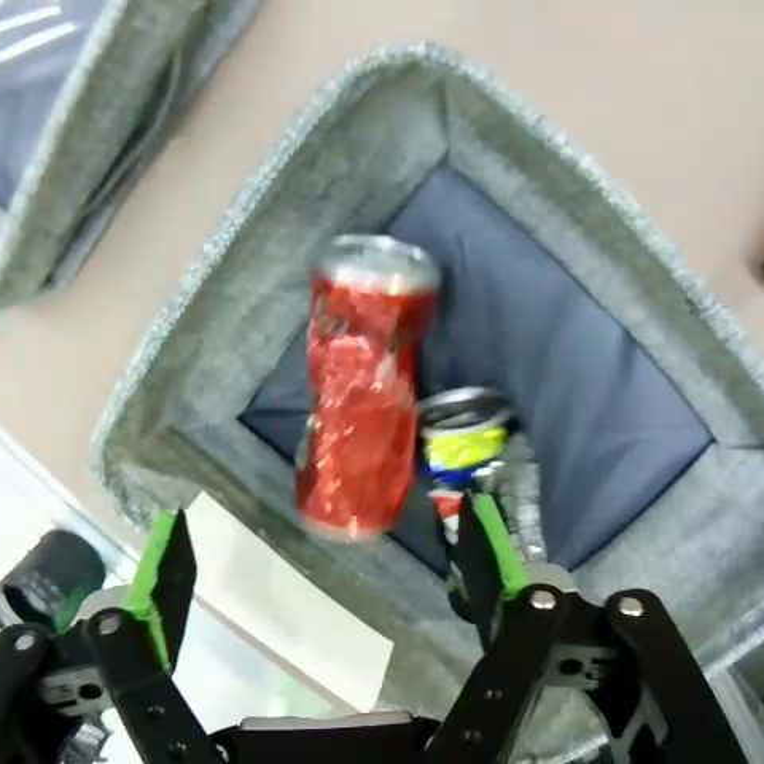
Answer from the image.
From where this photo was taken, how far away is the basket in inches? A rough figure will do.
11 in.

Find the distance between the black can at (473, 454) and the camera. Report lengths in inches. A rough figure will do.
10 in.

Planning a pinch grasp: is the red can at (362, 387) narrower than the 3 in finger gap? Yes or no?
Yes.

